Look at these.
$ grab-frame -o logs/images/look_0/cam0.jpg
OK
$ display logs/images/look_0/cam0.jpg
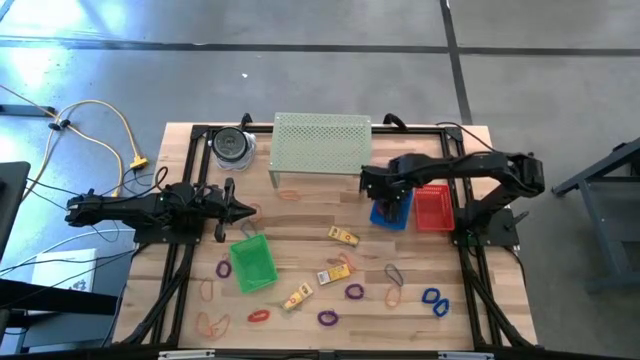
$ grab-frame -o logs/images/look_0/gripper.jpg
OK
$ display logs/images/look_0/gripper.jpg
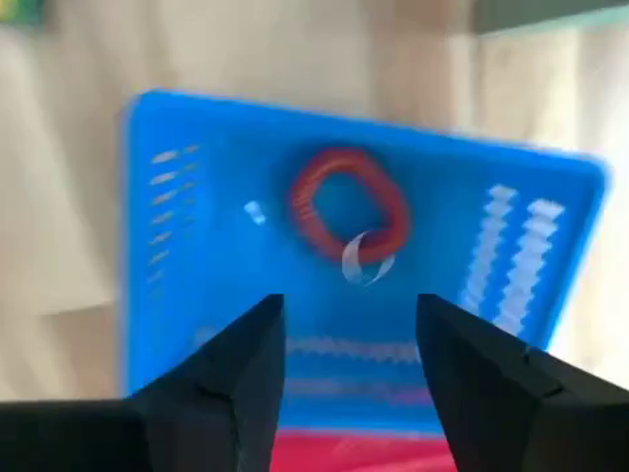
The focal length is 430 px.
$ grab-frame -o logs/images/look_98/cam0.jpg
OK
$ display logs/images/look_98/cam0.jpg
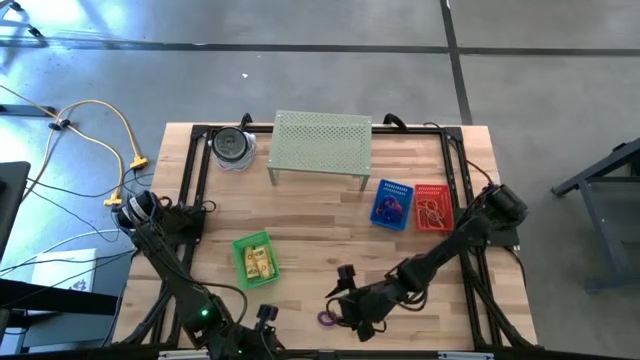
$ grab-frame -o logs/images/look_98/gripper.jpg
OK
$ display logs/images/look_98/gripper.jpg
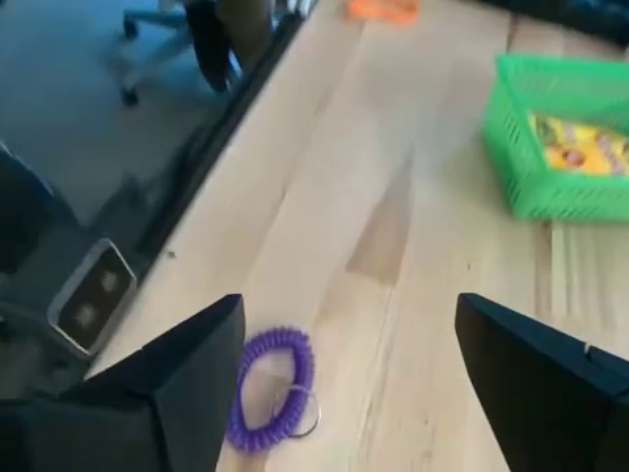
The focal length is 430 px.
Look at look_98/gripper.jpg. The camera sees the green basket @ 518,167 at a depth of 0.272 m.
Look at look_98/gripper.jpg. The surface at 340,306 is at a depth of 0.237 m.
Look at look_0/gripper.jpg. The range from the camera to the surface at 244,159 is 0.176 m.
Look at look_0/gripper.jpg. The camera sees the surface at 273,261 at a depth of 0.195 m.
